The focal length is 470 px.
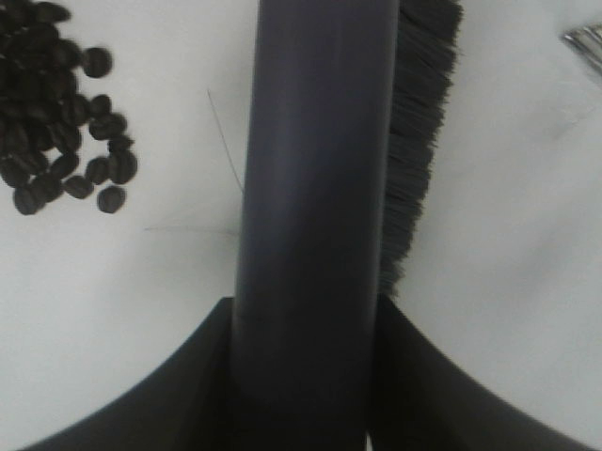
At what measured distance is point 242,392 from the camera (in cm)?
9.2

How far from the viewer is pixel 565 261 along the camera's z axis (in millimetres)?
193

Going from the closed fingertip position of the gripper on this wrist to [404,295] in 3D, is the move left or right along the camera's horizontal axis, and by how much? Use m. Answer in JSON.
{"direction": "right", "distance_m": 0.041}

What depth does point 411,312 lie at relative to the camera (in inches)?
7.39

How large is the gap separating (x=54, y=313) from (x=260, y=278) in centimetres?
11.3

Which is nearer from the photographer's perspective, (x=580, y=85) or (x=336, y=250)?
(x=336, y=250)

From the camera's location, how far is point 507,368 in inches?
7.86

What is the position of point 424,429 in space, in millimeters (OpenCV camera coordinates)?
(19, 33, 71)

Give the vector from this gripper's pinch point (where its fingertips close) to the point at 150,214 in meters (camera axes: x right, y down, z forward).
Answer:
(-0.053, -0.029, 0.043)

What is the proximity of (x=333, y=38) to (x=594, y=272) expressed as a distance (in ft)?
0.558

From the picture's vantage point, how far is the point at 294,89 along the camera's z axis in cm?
8.6

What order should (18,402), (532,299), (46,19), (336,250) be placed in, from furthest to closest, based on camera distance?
(532,299) > (18,402) > (46,19) > (336,250)

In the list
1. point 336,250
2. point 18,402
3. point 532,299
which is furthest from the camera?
point 532,299

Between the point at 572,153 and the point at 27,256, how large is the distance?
201 mm

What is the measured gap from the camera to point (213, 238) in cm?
16.9

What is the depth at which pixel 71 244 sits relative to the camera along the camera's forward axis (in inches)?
6.39

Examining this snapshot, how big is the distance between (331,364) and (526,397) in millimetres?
156

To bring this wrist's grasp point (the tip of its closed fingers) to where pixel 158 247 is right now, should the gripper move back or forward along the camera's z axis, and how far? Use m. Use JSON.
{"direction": "forward", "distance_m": 0.046}

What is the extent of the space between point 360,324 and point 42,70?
0.404 feet

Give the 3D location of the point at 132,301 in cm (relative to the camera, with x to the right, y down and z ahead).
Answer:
(-6.1, 3.3, 17.0)

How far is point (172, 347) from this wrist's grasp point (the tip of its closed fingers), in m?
0.077

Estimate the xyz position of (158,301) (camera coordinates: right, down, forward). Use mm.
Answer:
(-52, 33, 171)

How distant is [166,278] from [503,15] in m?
0.151

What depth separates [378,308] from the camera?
0.351 feet

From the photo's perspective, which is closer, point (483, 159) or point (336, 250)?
point (336, 250)

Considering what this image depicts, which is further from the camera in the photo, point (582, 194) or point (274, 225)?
point (582, 194)

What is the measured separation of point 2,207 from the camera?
0.512 ft
